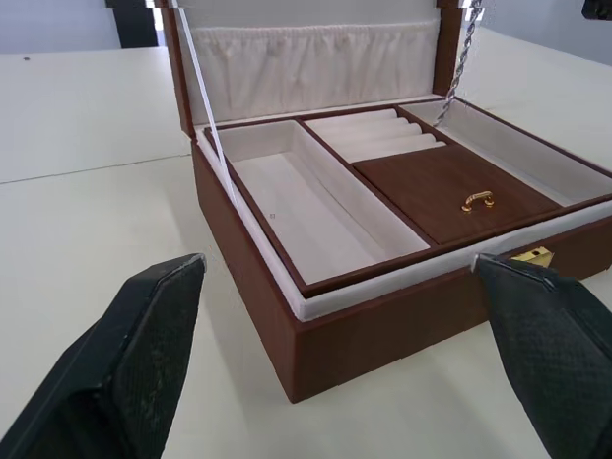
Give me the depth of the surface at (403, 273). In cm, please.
15.5
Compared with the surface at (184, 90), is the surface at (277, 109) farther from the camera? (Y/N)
Y.
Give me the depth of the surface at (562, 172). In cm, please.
25.5
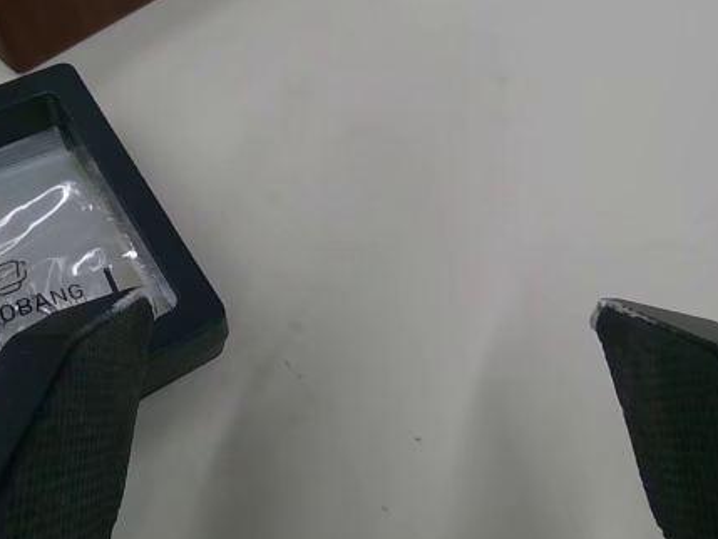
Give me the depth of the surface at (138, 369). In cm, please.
9.5
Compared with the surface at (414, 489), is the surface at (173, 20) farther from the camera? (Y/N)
Y.
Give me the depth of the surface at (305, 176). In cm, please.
15.4
